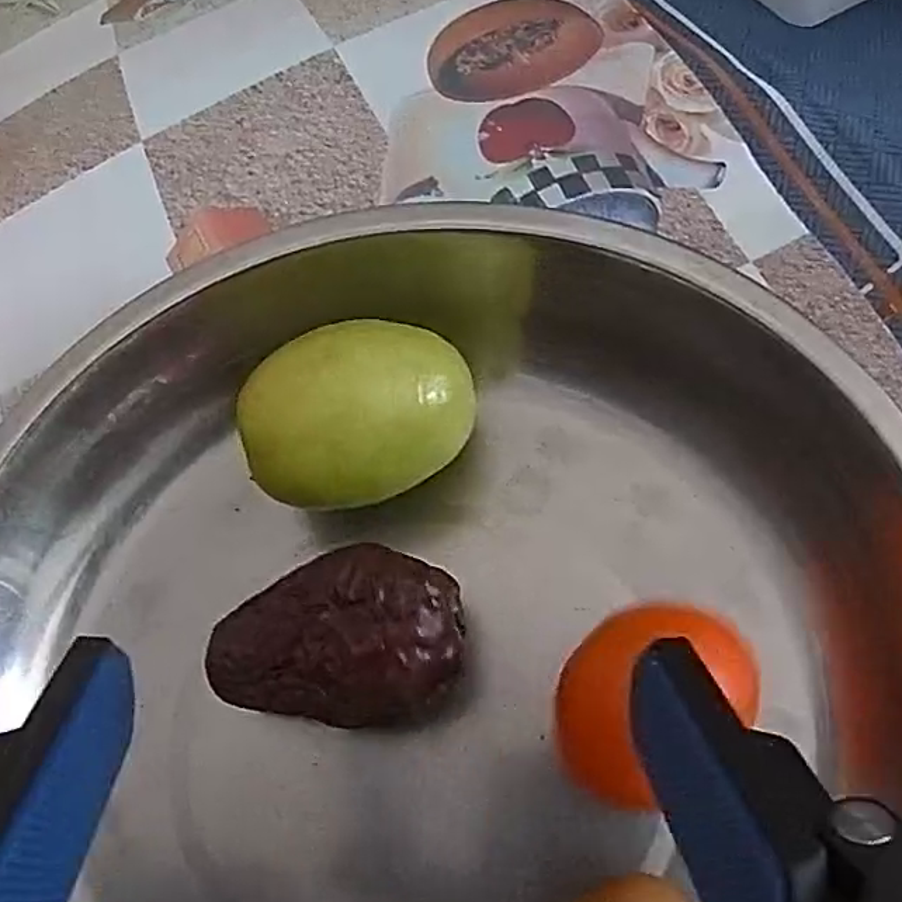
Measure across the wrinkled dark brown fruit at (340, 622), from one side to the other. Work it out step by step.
Actual size ≈ 3.4 cm
Opposite edges: (322, 720), (356, 544)
Apparent size = sqrt((356 - 322)^2 + (720 - 544)^2) = 179 px
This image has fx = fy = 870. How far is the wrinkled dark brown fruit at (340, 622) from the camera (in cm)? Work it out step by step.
Depth = focal length * actual size / apparent size = 870 * 3.4 / 179 = 16.5 cm
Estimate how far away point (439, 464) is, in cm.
17.6
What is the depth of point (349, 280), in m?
0.19
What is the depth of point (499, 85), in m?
0.22
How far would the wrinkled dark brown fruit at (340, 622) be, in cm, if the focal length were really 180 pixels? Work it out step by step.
Depth = focal length * actual size / apparent size = 180 * 3.4 / 179 = 3.4 cm
